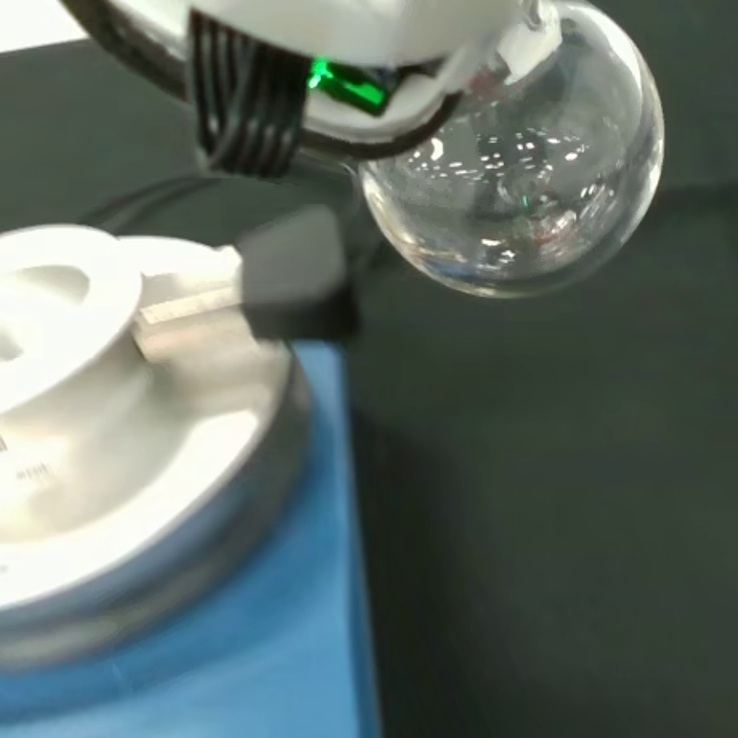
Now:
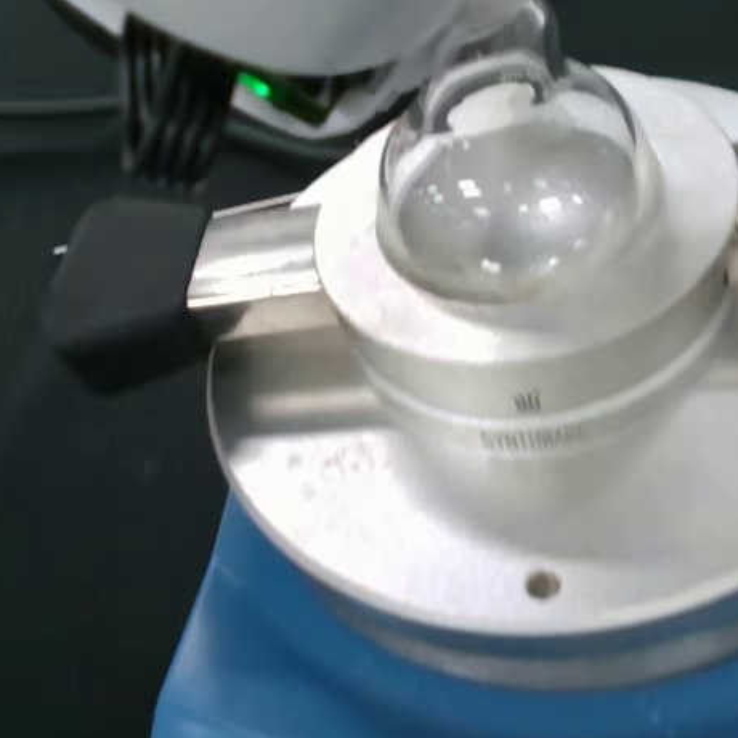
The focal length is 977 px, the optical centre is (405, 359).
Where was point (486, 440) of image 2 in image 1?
out of view
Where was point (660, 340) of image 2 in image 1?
[87, 394]
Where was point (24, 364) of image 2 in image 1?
out of view
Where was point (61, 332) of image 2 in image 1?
out of view
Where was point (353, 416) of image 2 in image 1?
out of view
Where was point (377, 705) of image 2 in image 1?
out of view
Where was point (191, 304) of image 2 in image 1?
out of view
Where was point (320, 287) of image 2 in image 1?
out of view
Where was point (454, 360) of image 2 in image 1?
out of view
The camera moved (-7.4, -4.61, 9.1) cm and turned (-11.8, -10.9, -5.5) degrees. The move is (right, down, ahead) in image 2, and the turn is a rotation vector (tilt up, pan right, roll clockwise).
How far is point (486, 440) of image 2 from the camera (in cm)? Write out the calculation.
In image 1: out of view, so can't triangulate
Depth by eye ≈ 17.9 cm
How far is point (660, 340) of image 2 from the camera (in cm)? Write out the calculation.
In image 1: (87, 394)
Lens distortion: small
Without the rotation = (87, 394) rotated by (11.8, 10.9, 5.5) degrees = (287, 172)
Shift in x = 287 - 660 = -373 px
Pixels from centre = 287 - 405 = -118 px
Depth = (focal length * move right - pixels from centre * move ahead) / shift = (977 * (-7.4) - (-118) * 9.1) / (-373) = (-7229.8 - (-1073.8)) / (-373) = -6156 / (-373) = 16.5 cm
